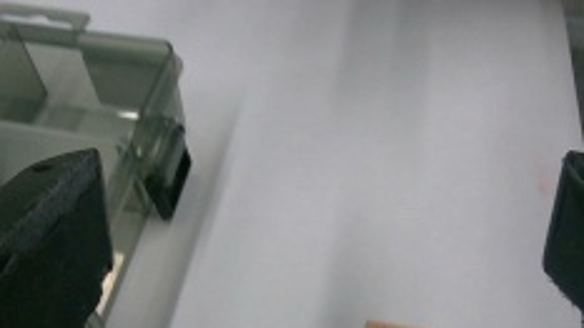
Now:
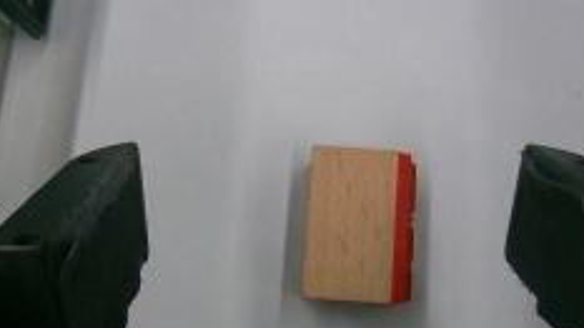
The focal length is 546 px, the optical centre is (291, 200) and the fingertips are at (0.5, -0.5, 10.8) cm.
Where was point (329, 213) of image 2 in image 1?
out of view
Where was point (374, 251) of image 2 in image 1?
out of view
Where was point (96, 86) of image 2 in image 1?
[201, 259]
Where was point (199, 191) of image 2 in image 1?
out of view
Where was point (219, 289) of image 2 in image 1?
out of view
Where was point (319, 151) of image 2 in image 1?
[370, 325]
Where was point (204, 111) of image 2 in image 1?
[280, 289]
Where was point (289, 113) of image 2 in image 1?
[346, 298]
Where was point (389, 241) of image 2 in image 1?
out of view
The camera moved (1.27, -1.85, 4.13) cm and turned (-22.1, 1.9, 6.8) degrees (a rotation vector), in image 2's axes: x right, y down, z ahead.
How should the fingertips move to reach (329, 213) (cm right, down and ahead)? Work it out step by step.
In image 1: out of view, so can't triangulate
Depth ≈ 12.4 cm
Right of the camera = (x - centre x) × depth / focal length = (329 - 291) × 12.4 / 546 = 0.9 cm
Down from the camera = (y - centre y) × depth / focal length = (213 - 200) × 12.4 / 546 = 0.3 cm
Offset = (right, down, depth) - fingertips = (0.9, 0.3, 12.4) - (0.5, -0.5, 10.8) = (0.4, 0.8, 1.6) cm
Is that point where the fingertips would close? maybe
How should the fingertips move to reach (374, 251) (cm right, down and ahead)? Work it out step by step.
In image 1: out of view, so can't triangulate
Depth ≈ 12.2 cm
Right of the camera = (x - centre x) × depth / focal length = (374 - 291) × 12.2 / 546 = 1.9 cm
Down from the camera = (y - centre y) × depth / focal length = (251 - 200) × 12.2 / 546 = 1.1 cm
Offset = (right, down, depth) - fingertips = (1.9, 1.1, 12.2) - (0.5, -0.5, 10.8) = (1.4, 1.6, 1.4) cm
Is that point where the fingertips would close? no
